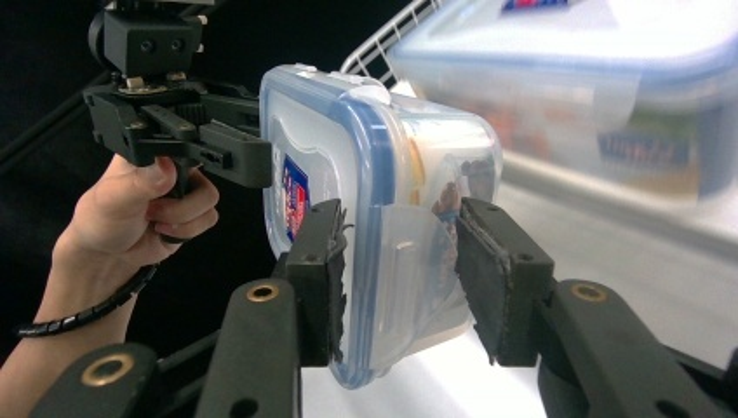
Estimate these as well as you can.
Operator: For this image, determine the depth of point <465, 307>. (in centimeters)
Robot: 12.6 centimeters.
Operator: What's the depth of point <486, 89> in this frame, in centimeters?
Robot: 18.5 centimeters.
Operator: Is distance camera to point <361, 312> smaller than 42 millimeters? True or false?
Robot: False.
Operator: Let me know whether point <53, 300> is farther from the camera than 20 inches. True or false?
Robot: False.
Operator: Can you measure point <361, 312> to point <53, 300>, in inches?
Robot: 11.8 inches.
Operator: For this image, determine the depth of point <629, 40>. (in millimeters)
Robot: 126 millimeters.
